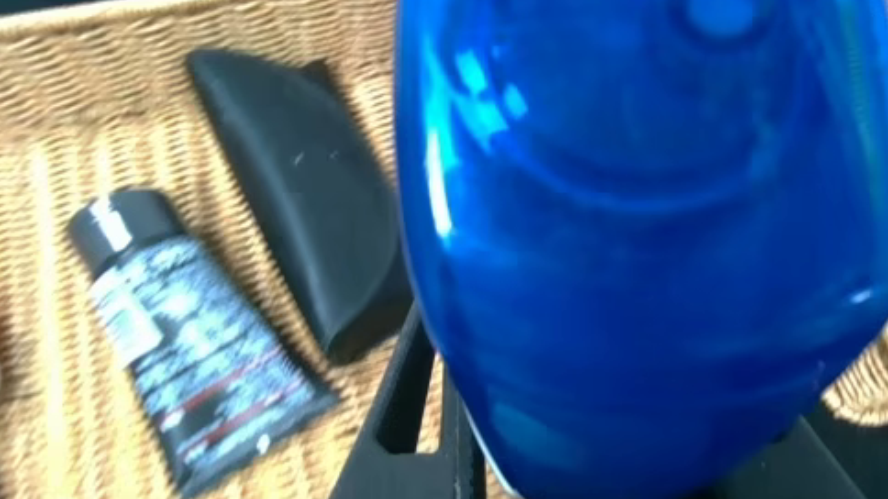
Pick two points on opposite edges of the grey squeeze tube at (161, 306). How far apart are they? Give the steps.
Real size: about 13.4 cm
Edges: (90, 203), (265, 454)
Size in the image = sqrt((265 - 90)^2 + (454 - 203)^2) = 306 px
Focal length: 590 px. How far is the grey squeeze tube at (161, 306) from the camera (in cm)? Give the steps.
Depth = focal length * real size / size in the image = 590 * 13.4 / 306 = 25.8 cm
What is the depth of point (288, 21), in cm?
31.2
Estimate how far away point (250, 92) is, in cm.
29.6
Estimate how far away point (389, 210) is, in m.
0.284
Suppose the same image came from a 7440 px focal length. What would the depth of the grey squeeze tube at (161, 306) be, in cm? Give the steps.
Depth = focal length * real size / size in the image = 7440 * 13.4 / 306 = 325.8 cm
